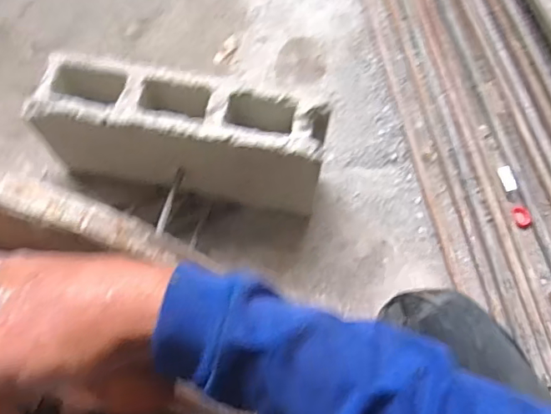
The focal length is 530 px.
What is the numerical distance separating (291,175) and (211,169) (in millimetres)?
133

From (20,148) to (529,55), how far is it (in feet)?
2.967

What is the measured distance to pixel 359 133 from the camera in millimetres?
897

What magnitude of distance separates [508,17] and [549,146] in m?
0.283

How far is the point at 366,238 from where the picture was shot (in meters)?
0.826

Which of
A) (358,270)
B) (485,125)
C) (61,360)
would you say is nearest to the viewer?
(61,360)

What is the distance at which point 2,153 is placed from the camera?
0.868 m

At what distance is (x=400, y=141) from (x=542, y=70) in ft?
1.005

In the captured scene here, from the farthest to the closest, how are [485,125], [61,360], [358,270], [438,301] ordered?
[485,125], [358,270], [438,301], [61,360]

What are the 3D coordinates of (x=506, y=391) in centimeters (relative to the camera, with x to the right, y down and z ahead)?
(11.0, 8.8, 25.0)

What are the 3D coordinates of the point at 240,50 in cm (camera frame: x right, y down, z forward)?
(-6.4, -28.9, 97.3)

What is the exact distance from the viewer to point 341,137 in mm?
893

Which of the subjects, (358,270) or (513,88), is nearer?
(358,270)

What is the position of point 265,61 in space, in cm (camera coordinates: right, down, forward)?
(-1.9, -26.2, 94.8)

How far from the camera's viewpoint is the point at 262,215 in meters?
0.833

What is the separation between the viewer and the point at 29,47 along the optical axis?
965mm

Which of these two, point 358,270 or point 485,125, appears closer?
point 358,270

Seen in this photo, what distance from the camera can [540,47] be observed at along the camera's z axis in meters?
0.965

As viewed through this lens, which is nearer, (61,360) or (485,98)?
(61,360)

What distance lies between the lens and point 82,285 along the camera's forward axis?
232mm

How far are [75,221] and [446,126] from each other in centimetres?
71.7

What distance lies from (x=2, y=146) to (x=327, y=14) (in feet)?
2.077

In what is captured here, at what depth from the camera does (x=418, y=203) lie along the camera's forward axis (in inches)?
33.22
